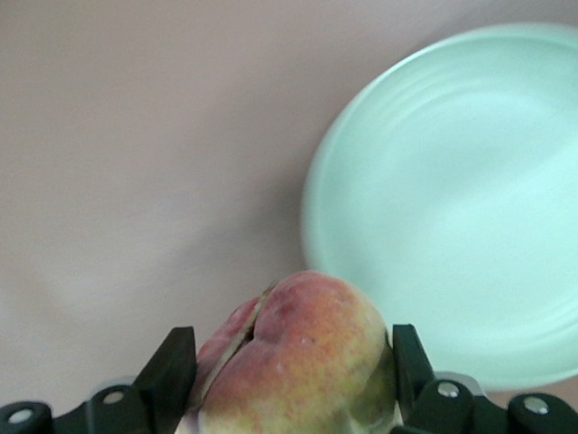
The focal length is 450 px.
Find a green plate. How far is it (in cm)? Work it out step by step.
Pixel: (505, 200)
Edge pixels: (495, 27), (495, 389)
Apparent span = 389 - 27 = 362 px
Physical span ≈ 23.4 cm
Distance = focal length * physical span / apparent span = 450 * 23.4 / 362 = 29.1 cm
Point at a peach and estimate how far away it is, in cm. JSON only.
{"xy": [298, 374], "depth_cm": 12.3}
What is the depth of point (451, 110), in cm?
27.3
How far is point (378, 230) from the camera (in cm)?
29.8
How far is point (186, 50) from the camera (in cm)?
29.1
